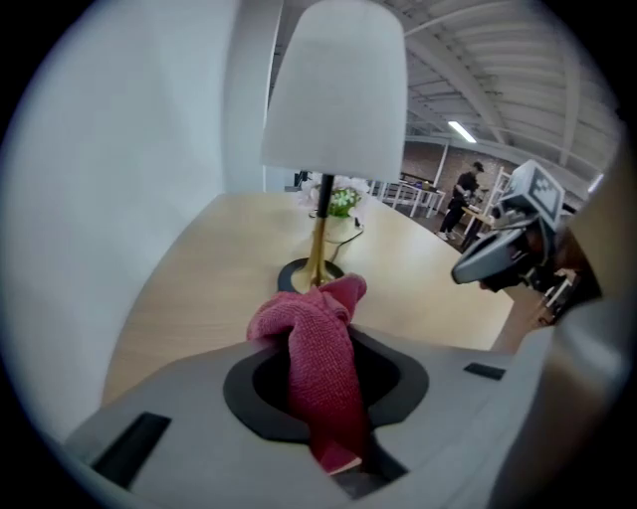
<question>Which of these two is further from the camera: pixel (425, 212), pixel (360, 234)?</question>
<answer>pixel (425, 212)</answer>
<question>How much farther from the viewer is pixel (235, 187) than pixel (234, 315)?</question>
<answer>0.797 metres</answer>
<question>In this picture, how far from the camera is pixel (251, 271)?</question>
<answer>0.301 metres</answer>
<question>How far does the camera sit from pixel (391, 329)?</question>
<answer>0.226 metres</answer>
